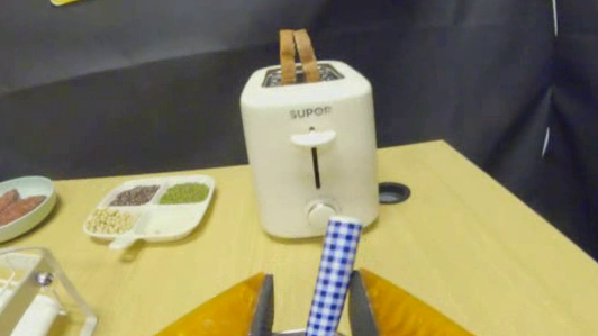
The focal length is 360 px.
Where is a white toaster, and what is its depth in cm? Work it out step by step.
Pixel: (309, 128)
Edges: (248, 156), (375, 142)
Span in pixels = sqrt((375 - 248)**2 + (156 - 142)**2) = 128 px
True span ~ 11.5 cm
Depth = focal length * true span / span in pixels = 360 * 11.5 / 128 = 32.3 cm
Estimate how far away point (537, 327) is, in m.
0.189
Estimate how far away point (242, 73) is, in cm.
62.1
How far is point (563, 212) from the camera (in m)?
0.669
